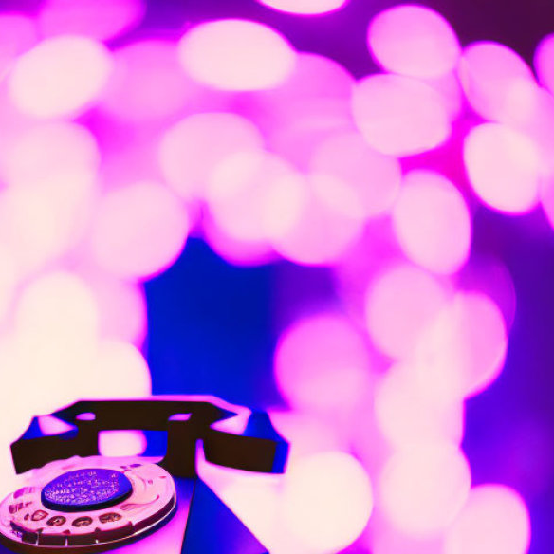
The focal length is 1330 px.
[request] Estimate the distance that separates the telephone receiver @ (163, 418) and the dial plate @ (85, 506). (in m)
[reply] Roughly 0.125 metres.
